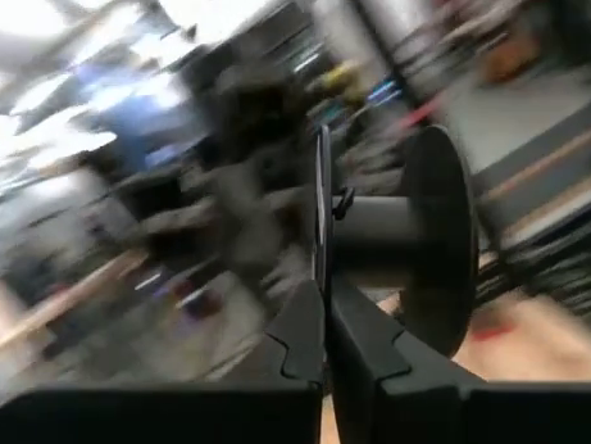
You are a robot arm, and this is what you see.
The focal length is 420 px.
the spot at pixel (562, 135)-the spot at pixel (563, 44) closer to camera: The spot at pixel (562, 135).
distance the spot at pixel (194, 17) to the spot at pixel (524, 81): 3.3m.
camera-to-spot at pixel (194, 17) distance: 3.8m.
farther item, the spot at pixel (571, 117) vs the spot at pixel (76, 362): The spot at pixel (76, 362).
